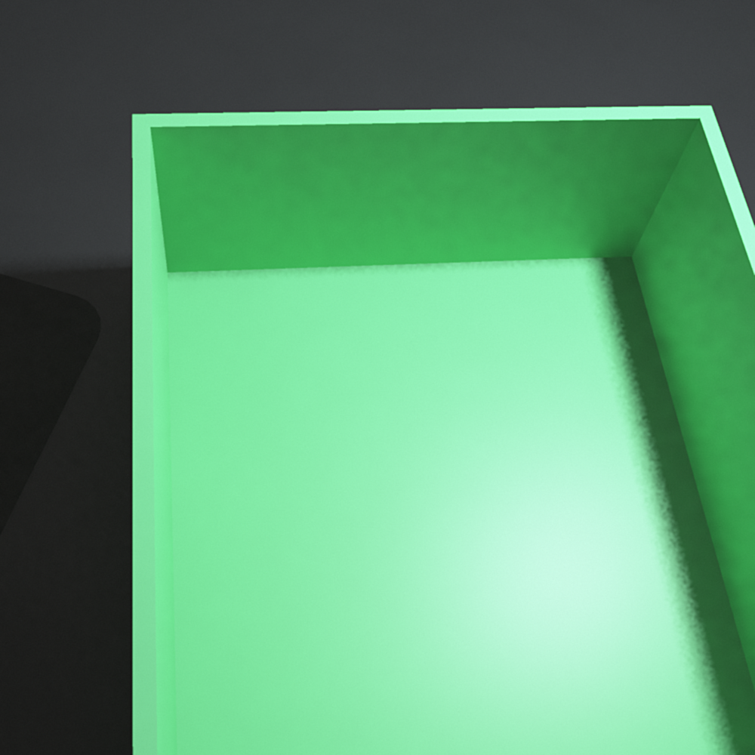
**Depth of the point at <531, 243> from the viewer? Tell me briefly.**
I'd estimate 46.2 centimeters.

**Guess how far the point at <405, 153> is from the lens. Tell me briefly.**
40.4 centimeters from the camera.

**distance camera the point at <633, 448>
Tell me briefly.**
43.0 centimeters or so.

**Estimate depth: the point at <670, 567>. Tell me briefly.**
Maybe 40.5 centimeters.

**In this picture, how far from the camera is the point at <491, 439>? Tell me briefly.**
I'd say 42.6 centimeters.

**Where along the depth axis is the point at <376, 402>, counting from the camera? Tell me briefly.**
42.9 centimeters from the camera.

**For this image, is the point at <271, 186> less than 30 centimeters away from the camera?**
no

